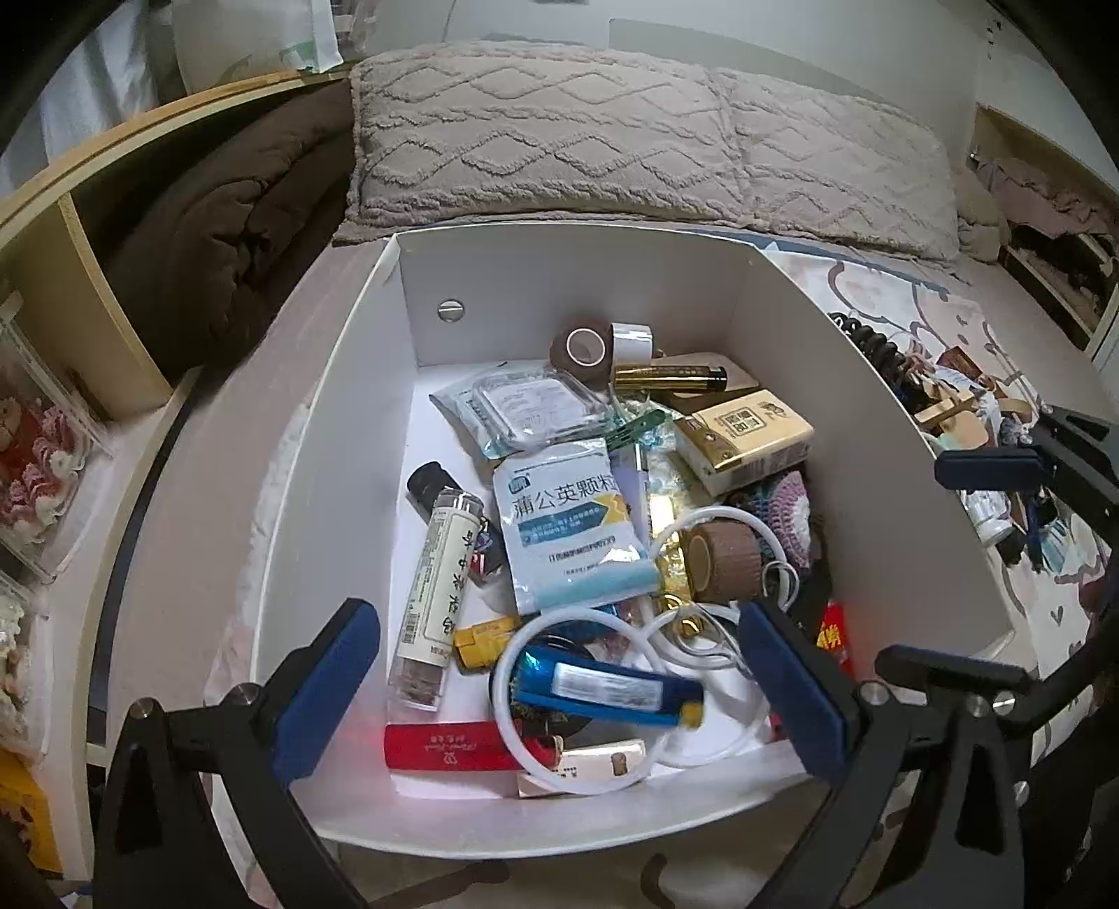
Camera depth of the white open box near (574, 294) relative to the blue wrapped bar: farther.
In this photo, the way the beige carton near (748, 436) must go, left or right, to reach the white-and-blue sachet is left.
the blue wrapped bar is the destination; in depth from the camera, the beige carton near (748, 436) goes closer
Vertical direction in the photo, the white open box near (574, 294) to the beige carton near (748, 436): down.
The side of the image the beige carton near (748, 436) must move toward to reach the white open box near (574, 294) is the left.
